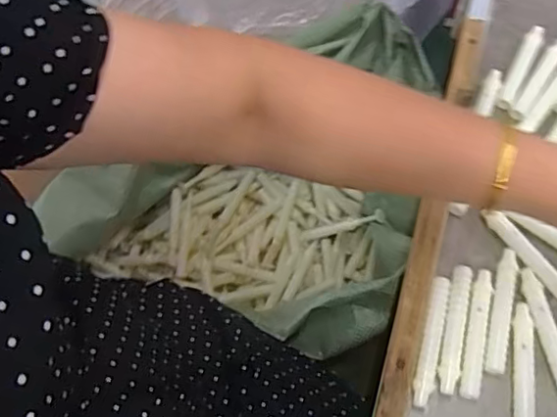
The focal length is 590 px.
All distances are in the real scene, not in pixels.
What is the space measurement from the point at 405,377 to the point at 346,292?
0.747ft

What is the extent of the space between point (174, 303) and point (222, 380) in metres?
0.079

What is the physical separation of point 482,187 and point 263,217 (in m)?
0.514

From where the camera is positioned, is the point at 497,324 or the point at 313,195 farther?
the point at 313,195

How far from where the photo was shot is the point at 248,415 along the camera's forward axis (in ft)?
1.548

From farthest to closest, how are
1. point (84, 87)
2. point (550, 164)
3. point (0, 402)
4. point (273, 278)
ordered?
1. point (273, 278)
2. point (550, 164)
3. point (84, 87)
4. point (0, 402)

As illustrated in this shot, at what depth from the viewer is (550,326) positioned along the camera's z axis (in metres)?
0.412

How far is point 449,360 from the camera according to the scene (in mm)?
405

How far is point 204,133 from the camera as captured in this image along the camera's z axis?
335 mm

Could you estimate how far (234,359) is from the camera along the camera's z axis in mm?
483

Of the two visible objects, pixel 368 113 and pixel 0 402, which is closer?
pixel 0 402

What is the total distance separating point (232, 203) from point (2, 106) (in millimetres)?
615

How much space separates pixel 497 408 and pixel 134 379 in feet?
0.801

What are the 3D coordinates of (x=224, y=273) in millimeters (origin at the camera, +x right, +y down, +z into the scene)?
(-76, 92, 831)

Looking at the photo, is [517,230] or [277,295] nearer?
[517,230]

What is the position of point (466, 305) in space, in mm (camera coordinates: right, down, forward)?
(137, 71, 424)

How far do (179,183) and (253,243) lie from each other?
13.4 centimetres

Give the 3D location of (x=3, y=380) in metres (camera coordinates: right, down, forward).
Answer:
(-0.096, 0.060, 0.210)

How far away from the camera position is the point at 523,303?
42.3 centimetres

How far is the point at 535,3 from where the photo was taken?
0.570 metres

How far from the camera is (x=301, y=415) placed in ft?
1.622

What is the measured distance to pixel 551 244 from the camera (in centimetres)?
44.8

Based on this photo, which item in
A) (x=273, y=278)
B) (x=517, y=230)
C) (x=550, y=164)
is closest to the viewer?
(x=550, y=164)
